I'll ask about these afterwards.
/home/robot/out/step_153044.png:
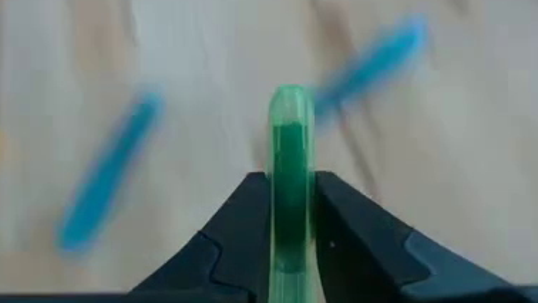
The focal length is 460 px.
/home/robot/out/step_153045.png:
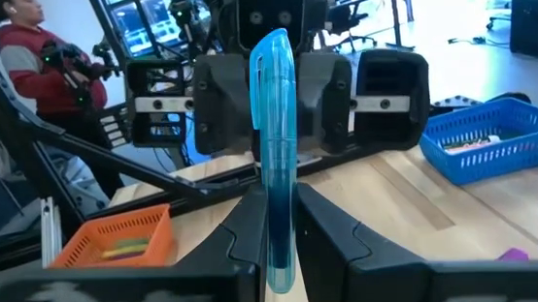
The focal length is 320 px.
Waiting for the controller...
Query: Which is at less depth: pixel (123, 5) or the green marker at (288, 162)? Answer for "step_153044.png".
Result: The green marker at (288, 162)
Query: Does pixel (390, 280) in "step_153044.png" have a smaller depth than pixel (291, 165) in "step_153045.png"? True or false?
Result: True
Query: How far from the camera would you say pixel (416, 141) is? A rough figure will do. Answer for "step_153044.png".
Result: 8 inches
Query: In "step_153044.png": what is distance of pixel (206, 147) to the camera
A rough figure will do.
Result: 9 inches
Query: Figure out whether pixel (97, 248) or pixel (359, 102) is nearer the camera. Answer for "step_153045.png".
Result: Pixel (359, 102)
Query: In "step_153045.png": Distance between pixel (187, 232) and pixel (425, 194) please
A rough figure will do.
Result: 14 inches
